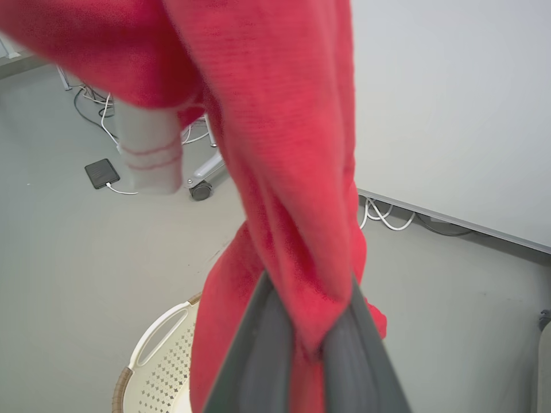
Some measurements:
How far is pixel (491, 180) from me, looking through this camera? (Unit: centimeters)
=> 53.9cm
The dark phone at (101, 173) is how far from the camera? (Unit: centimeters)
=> 106.1cm
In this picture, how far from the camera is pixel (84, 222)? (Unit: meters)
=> 0.890m
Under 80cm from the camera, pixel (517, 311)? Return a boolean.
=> true
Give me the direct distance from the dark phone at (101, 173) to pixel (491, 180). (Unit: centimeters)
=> 119.3cm
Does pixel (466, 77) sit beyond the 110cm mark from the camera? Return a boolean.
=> false
